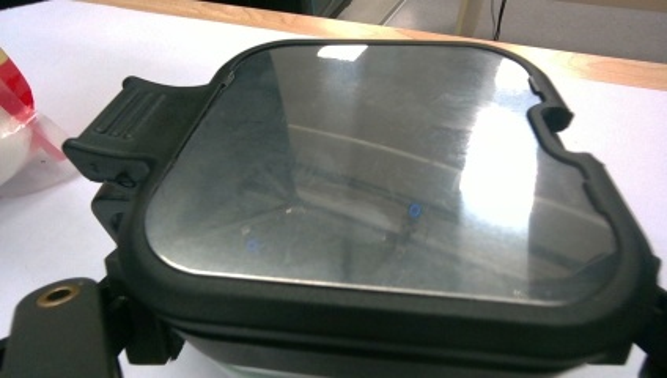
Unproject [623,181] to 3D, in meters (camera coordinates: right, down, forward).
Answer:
(0.137, -0.003, 0.159)

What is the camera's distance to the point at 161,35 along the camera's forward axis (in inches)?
11.79

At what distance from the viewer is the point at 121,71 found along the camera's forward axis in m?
0.261

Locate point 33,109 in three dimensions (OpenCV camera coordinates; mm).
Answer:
(-149, -39, 169)

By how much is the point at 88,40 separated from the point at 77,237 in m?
0.230

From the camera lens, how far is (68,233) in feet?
0.533

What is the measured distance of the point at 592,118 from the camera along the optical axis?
190mm

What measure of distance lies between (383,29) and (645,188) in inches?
9.77

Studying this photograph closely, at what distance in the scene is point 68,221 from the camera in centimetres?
16.8

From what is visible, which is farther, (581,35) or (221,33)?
(581,35)

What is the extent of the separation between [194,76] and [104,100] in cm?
6.2

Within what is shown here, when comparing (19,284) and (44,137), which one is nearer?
(19,284)

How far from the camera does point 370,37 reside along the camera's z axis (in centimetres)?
31.4

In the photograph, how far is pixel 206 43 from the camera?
28.3 centimetres

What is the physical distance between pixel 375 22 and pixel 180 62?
1603 mm

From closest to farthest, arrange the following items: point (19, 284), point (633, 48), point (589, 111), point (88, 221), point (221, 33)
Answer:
point (19, 284) → point (88, 221) → point (589, 111) → point (221, 33) → point (633, 48)

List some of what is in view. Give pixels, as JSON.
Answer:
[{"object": "box", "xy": [378, 205]}]

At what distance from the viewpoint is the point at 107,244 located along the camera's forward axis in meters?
0.157
